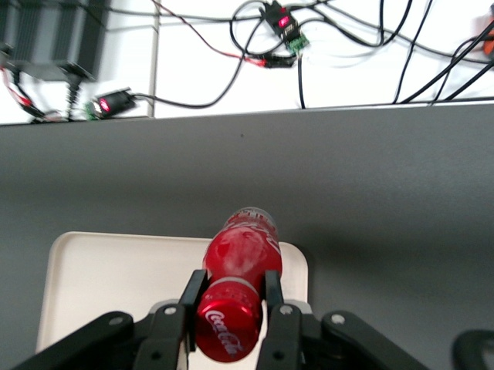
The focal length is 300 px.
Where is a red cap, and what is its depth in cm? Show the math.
Pixel: (228, 317)
Endpoints: (196, 315), (259, 328)
Apparent span = √((259 - 196)² + (328 - 315)²) = 64 px
Physical span ≈ 2.5 cm
Distance from the camera = focal length · physical span / apparent span = 300 · 2.5 / 64 = 11.7 cm
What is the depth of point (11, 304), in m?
0.46
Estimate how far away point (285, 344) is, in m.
0.08
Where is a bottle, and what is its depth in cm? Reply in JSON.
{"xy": [244, 250], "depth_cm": 15.8}
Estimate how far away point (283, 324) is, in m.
0.10
